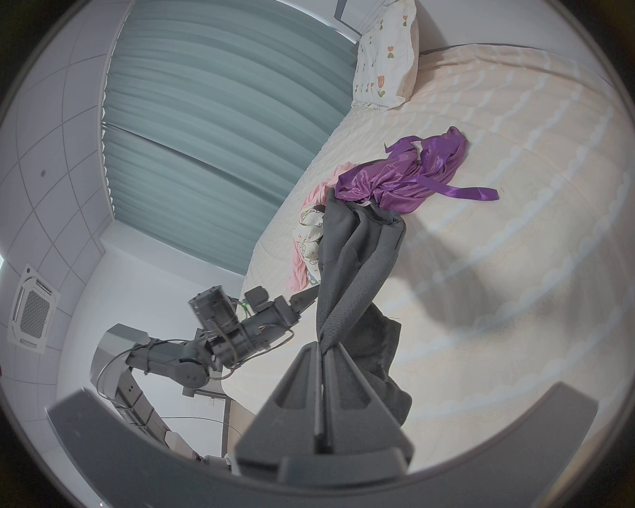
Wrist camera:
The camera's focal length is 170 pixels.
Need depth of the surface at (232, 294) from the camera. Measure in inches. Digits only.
105
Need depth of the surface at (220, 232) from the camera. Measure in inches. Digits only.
86
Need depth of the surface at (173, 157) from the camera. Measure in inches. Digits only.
52
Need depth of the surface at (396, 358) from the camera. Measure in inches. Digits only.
8
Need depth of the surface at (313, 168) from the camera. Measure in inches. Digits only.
40
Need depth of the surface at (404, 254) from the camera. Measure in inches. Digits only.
10
